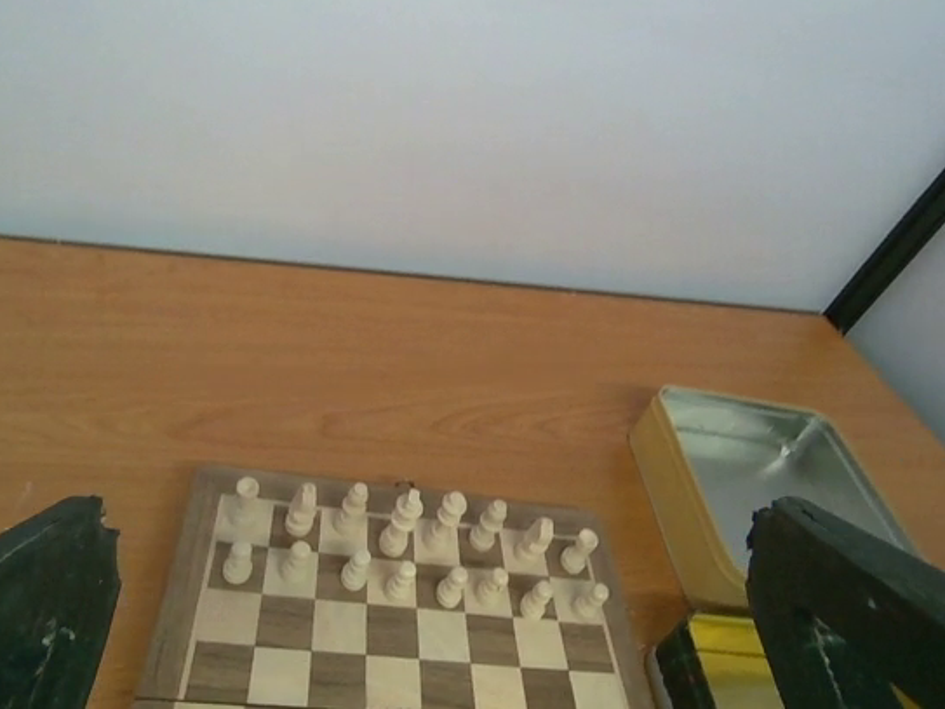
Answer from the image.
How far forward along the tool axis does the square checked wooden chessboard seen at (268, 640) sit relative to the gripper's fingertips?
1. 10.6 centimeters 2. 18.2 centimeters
2
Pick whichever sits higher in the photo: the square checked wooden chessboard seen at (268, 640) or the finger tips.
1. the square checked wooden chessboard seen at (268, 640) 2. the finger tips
2
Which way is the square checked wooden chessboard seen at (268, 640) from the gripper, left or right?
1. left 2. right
1
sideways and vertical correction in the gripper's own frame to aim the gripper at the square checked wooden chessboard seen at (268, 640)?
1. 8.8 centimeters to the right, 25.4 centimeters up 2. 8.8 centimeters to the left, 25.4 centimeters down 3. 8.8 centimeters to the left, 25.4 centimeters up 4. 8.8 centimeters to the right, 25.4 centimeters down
2
